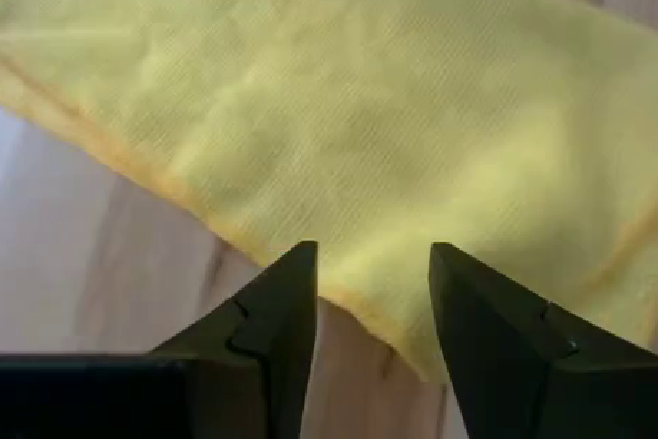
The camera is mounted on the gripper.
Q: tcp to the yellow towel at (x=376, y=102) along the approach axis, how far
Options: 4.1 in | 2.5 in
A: 2.5 in
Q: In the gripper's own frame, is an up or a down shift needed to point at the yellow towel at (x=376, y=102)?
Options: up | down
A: up
